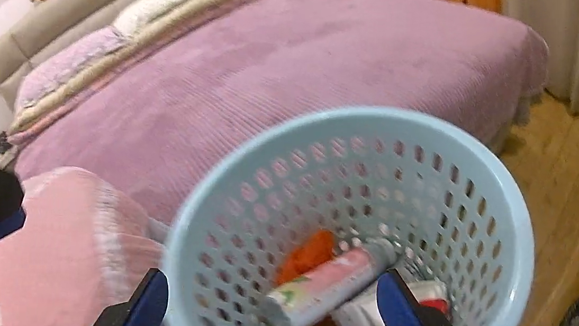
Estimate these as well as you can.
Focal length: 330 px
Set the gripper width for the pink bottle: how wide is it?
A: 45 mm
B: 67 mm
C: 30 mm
A: 45 mm
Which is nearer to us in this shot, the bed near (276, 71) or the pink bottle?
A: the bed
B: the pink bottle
B: the pink bottle
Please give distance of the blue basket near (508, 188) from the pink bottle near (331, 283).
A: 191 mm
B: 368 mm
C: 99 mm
A: 191 mm
